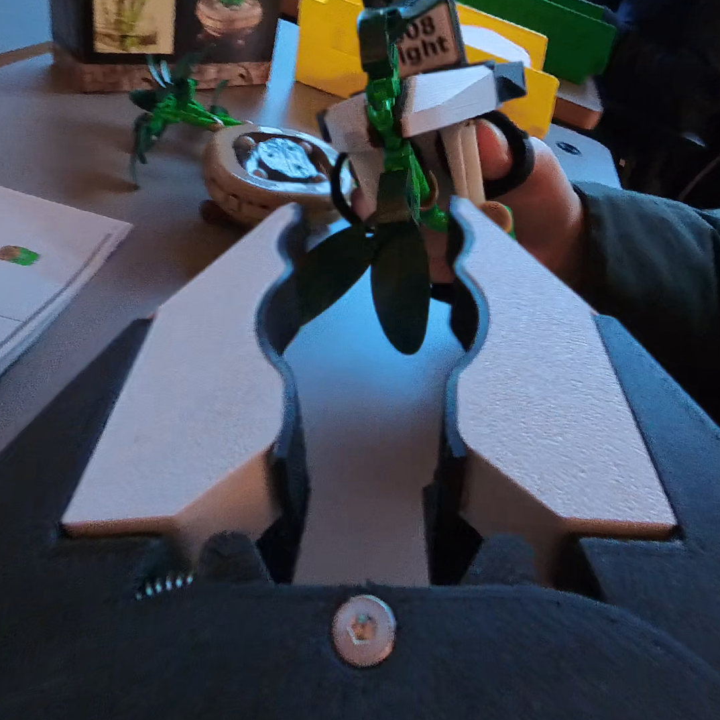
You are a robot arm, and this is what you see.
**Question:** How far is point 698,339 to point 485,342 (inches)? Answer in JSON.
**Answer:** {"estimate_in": 12.1}

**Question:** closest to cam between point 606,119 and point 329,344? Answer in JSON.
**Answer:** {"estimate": "point 329,344"}

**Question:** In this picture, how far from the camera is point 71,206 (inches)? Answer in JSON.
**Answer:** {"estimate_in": 13.1}

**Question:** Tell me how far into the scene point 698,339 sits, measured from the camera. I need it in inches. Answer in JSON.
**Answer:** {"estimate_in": 13.0}

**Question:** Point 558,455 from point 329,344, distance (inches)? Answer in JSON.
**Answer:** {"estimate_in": 9.7}

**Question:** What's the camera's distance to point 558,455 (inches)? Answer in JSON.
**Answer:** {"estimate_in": 2.9}

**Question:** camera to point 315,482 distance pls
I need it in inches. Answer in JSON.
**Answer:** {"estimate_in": 10.1}

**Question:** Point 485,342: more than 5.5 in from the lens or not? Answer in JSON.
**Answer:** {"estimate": false}

